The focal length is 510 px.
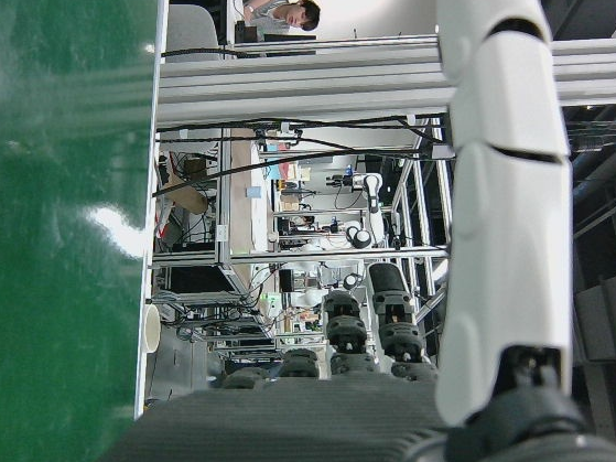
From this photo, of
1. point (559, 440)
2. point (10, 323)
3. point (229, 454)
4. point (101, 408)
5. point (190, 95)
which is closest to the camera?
point (559, 440)

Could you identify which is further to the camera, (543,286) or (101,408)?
(101,408)

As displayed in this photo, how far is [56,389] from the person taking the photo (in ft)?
0.712

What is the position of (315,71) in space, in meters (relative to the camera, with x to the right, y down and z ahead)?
(0.008, -0.164, 0.526)

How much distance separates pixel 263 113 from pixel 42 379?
37.3 centimetres

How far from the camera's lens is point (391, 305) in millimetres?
220

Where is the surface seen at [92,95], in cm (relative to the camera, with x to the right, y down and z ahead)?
(-11.7, -7.4, 27.6)

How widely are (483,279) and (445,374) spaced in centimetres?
1.6

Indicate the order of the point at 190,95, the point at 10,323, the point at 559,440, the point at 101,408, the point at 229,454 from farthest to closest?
the point at 190,95 → the point at 101,408 → the point at 10,323 → the point at 229,454 → the point at 559,440

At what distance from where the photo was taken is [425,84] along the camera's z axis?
531mm

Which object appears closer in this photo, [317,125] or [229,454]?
[229,454]

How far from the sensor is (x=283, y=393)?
105 millimetres

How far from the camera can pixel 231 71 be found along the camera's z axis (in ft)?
1.720

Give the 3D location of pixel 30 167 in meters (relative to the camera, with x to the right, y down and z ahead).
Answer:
(-0.114, -0.026, 0.207)

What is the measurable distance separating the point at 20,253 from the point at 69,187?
2.17 inches

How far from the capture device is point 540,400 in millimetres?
66

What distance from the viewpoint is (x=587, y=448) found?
2.41 inches

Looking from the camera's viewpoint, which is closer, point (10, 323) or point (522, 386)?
point (522, 386)

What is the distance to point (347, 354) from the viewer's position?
0.196 metres

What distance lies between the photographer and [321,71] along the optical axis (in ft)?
1.727

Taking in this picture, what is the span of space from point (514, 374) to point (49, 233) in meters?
0.207

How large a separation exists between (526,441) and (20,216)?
198 mm
